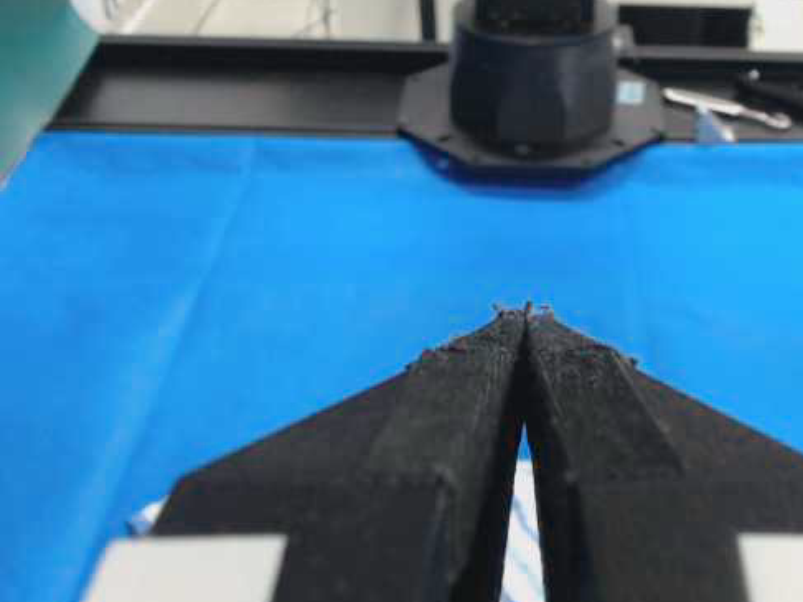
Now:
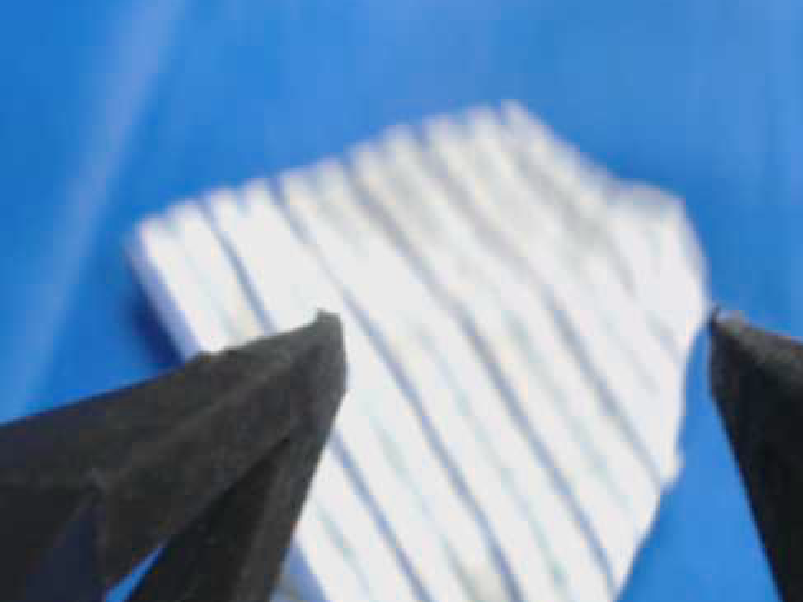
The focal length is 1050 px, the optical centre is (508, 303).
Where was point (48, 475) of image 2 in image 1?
on the gripper
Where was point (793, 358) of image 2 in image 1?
on the gripper
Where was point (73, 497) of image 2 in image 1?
on the gripper
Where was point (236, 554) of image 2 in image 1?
on the gripper
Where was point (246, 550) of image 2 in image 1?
on the gripper
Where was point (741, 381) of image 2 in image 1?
on the gripper
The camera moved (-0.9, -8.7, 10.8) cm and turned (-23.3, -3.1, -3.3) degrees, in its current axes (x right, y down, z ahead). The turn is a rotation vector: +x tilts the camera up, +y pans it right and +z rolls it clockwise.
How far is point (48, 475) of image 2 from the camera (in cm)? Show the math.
Same point in image 1: it moves with the camera, so can't triangulate
Depth ≈ 9.5 cm
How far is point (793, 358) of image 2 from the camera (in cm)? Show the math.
Same point in image 1: it moves with the camera, so can't triangulate
Depth ≈ 13.6 cm
